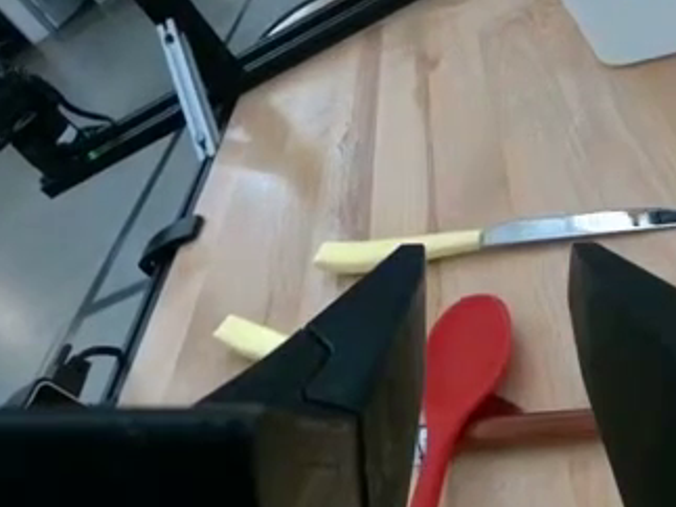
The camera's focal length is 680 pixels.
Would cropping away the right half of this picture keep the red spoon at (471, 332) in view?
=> no
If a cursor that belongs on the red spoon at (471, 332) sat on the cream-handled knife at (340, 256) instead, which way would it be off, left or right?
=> left
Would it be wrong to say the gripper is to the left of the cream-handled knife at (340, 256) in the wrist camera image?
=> yes
